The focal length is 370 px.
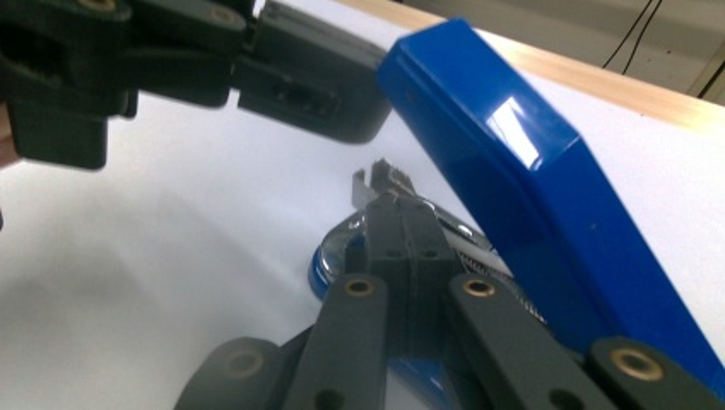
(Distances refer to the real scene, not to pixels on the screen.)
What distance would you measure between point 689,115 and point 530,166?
28.1cm

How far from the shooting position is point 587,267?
0.256ft

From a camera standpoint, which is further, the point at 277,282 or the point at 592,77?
the point at 592,77

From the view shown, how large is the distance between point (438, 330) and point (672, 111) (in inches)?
11.71

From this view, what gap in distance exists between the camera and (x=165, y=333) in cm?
12.5

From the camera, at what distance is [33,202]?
168 millimetres

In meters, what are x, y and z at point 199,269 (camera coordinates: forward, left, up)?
(0.144, 0.063, -0.025)

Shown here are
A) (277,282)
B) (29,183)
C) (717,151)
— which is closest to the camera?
(277,282)

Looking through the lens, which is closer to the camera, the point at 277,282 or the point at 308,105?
the point at 308,105

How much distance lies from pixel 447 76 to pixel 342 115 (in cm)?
2.9

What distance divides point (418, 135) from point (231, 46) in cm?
4.4

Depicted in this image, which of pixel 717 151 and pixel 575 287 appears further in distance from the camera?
pixel 717 151

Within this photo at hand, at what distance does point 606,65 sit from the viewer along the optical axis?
109.8 centimetres

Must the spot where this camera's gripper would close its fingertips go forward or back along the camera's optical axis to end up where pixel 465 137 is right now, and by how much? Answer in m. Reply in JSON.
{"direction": "back", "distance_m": 0.035}

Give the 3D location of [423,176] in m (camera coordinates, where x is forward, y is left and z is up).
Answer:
(0.182, -0.030, 0.013)

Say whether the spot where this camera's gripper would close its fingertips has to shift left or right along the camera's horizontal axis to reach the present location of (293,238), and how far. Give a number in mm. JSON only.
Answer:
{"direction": "left", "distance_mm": 37}

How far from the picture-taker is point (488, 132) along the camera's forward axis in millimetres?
75

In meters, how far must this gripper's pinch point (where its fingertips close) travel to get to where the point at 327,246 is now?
0.030

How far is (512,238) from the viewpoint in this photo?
0.279ft

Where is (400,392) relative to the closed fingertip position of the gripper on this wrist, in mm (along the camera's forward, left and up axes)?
(0, -3, -51)

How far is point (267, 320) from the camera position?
0.129 metres

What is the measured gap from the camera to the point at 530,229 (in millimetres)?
79

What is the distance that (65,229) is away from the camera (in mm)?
157

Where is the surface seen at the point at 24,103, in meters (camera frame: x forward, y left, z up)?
(0.063, 0.058, 0.017)

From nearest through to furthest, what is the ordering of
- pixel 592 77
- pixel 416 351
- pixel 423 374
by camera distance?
pixel 416 351
pixel 423 374
pixel 592 77

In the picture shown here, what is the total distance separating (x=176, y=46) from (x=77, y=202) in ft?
0.460
